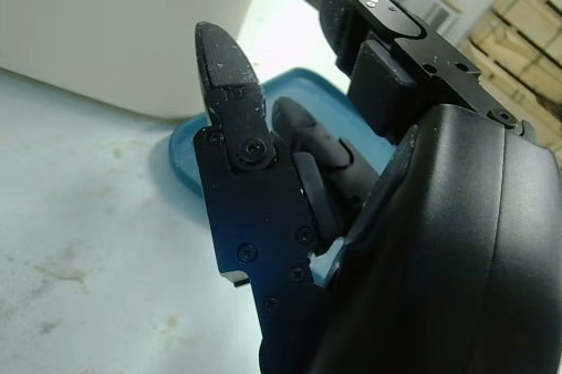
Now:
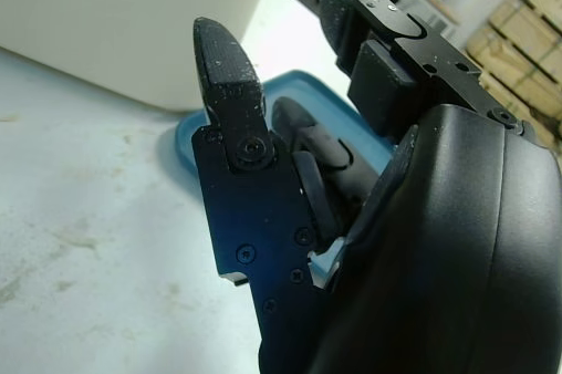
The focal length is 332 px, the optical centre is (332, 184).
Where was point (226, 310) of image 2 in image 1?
[231, 341]
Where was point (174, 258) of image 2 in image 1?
[172, 285]
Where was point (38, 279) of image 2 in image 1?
[18, 321]
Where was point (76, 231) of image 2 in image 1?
[61, 262]
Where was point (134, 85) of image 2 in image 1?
[124, 93]
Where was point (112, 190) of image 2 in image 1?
[100, 213]
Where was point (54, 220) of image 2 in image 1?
[36, 251]
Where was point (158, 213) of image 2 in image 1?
[153, 234]
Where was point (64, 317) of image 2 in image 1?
[49, 363]
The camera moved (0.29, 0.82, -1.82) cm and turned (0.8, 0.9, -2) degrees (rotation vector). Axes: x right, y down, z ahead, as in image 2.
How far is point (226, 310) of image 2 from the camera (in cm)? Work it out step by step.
In image 1: (231, 341)
Lens distortion: small
With the camera's turn undone = (231, 341) rotated by (-0.8, -0.9, 2) degrees = (219, 344)
Parallax in y = 344 - 310 = 34 px
Pixels from centre = 344 - 184 = 160 px
Depth = (focal length * move down - pixels from centre * move ahead) / parallax = (332 * 0.82 - 160 * (-1.82)) / 34 = (272.24 - (-291.2)) / 34 = 563.44 / 34 = 16.6 cm
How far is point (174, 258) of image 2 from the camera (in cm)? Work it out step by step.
In image 1: (172, 285)
Lens distortion: small
With the camera's turn undone = (172, 285) rotated by (-0.8, -0.9, 2) degrees = (161, 285)
Parallax in y = 285 - 258 = 27 px
Pixels from centre = 285 - 184 = 101 px
Depth = (focal length * move down - pixels from centre * move ahead) / parallax = (332 * 0.82 - 101 * (-1.82)) / 27 = (272.24 - (-183.82)) / 27 = 456.06 / 27 = 16.9 cm
